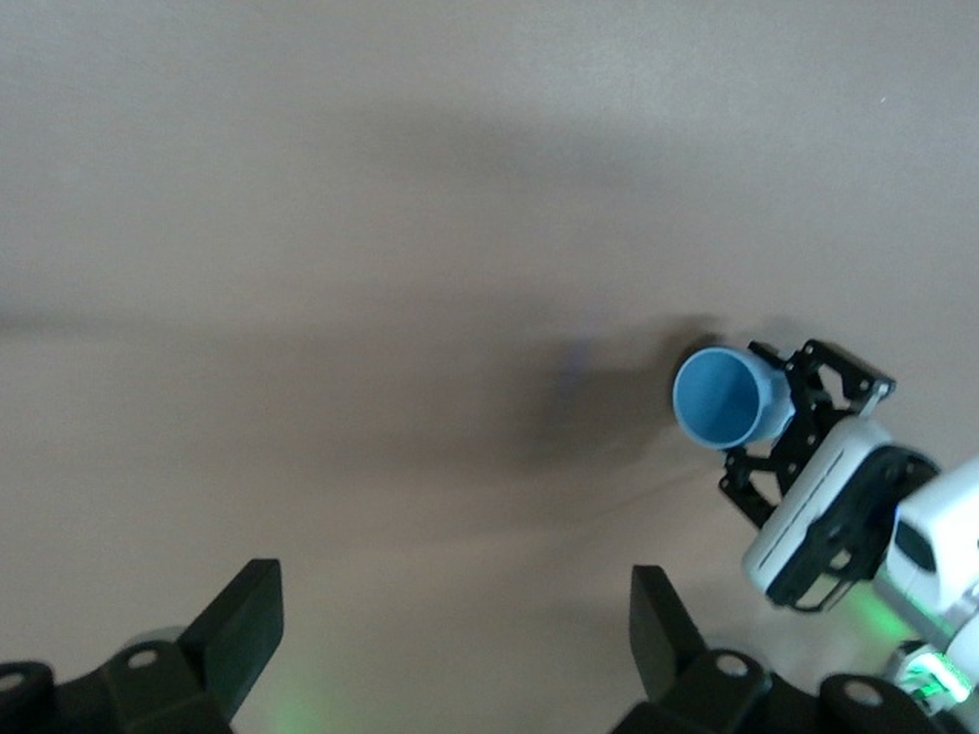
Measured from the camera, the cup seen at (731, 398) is 0.479 m away.
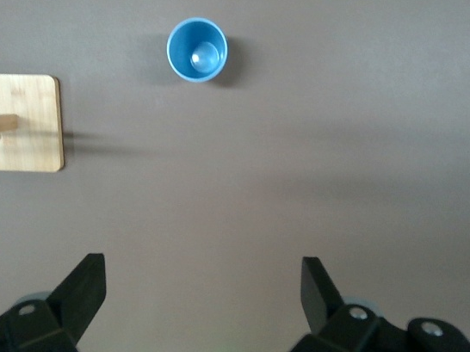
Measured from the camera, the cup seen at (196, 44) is 0.518 m away.
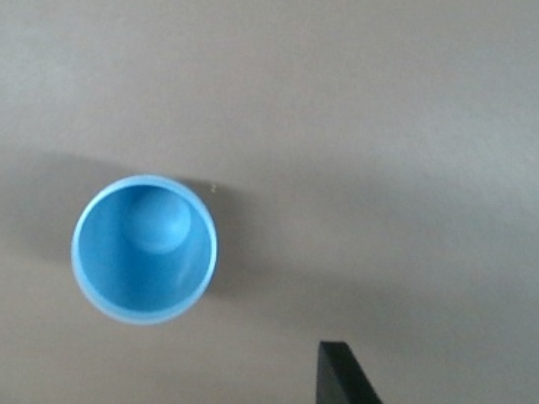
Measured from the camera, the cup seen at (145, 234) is 0.414 m away.
